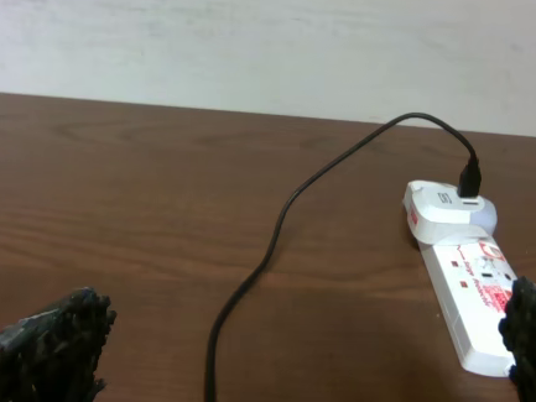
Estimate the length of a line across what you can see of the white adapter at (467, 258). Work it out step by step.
True size ≈ 15.4 cm
Endpoints: (439, 183), (508, 368)
Apparent size = √((508 - 439)² + (368 - 183)²) = 197 px
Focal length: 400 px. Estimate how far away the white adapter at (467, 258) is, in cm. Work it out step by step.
Depth = focal length · true size / apparent size = 400 · 15.4 / 197 = 31.3 cm
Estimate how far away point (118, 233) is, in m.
0.362
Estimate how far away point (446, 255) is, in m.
0.320
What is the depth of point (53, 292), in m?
0.300
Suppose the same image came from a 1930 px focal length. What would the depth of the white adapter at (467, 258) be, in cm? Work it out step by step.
Depth = focal length · true size / apparent size = 1930 · 15.4 / 197 = 150.9 cm
